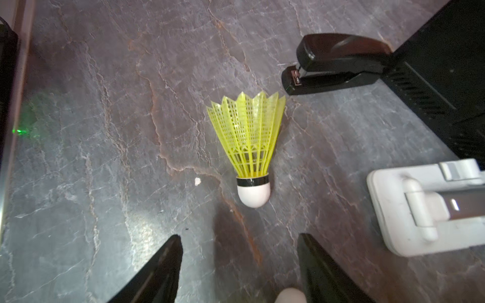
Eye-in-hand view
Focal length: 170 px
### Gripper pointing at the shuttlecock seen at x=247, y=147 with under 0.022 m of offset from its axis? Yes or no?
No.

### How far should the hand move laterally to line up with the stapler seen at x=338, y=64?
Just about 0.087 m right.

### I need the approach-axis distance from the fingertips to the shuttlecock seen at x=247, y=147.
0.044 m ahead.

